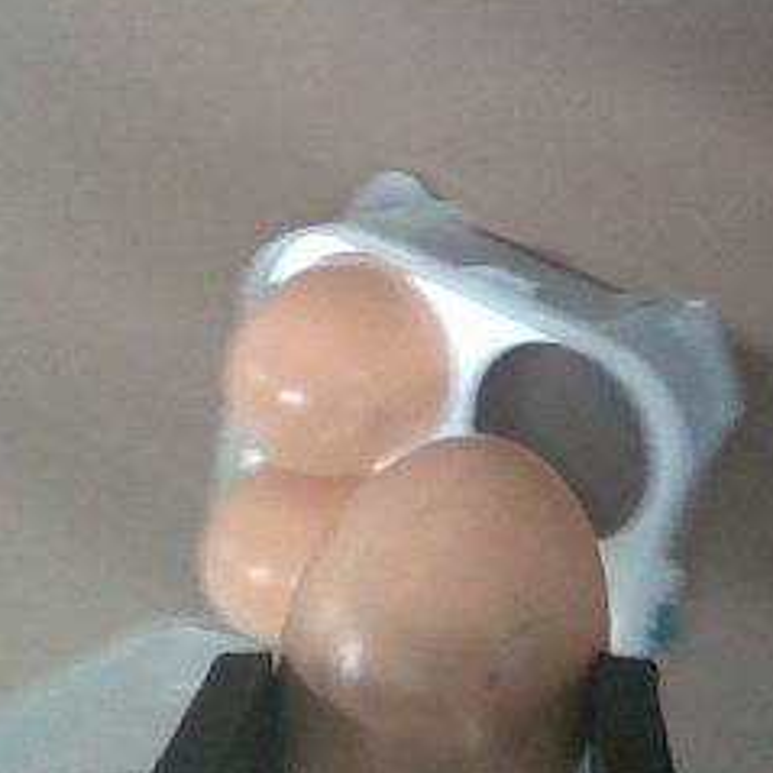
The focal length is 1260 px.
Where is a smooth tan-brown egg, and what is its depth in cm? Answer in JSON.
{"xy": [444, 625], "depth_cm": 14.6}
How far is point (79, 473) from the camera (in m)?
0.362
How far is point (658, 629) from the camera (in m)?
0.247
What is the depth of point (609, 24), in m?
0.249
